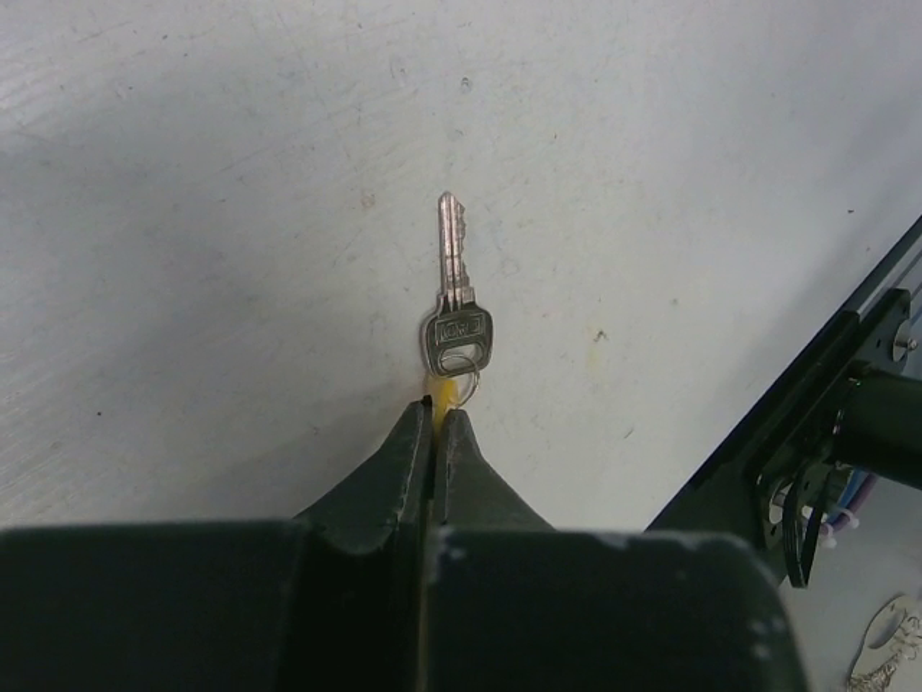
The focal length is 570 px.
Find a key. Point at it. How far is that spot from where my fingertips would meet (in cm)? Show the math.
Where the fingertips would meet: at (438, 417), depth ≈ 14.9 cm
Key: at (458, 330), depth ≈ 17.1 cm
Forward = object depth - fingertip depth = 17.1 - 14.9 = 2.2 cm
Right of the fingertips ≈ 0.5 cm
Down from the fingertips ≈ -2.4 cm
Total distance = sqrt(forward^2 + right^2 + down^2) = sqrt(2.2^2 + 0.5^2 + (-2.4)^2) = 3.3 cm
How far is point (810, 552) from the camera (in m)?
0.344
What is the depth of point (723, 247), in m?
0.246
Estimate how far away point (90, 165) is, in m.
0.110
